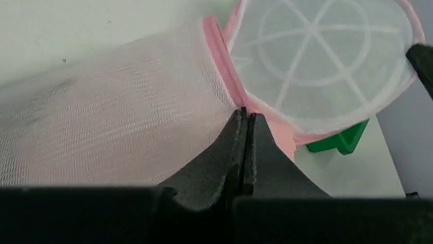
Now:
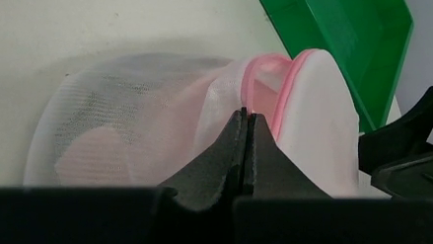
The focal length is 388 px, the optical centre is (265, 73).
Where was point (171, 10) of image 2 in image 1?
[156, 25]
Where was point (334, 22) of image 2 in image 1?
hidden
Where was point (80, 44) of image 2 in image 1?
[77, 39]
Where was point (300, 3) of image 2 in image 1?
hidden
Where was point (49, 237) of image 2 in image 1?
on the gripper
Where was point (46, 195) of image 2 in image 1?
on the gripper
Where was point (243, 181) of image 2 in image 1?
on the gripper
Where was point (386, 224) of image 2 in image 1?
on the gripper
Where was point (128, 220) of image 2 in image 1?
on the gripper
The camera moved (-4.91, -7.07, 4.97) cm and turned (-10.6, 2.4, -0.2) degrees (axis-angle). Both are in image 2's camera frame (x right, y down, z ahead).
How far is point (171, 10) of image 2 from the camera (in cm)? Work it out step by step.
In image 1: (156, 25)
Lens distortion: small
Corrected for the turn = (156, 25) rotated by (10.6, -2.4, 0.2) degrees = (134, -52)
Disparity in y = -52 - 10 = -62 px
Pixels from centre = -52 - 73 = -125 px
Depth = (focal length * move down - pixels from centre * move ahead) / disparity = (388 * (-7.07) - (-125) * 4.97) / (-62) = (-2743.16 - (-621.25)) / (-62) = -2121.91 / (-62) = 34.2 cm
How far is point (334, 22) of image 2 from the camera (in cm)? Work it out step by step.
In image 1: hidden, so can't triangulate
Depth ≈ 60.7 cm
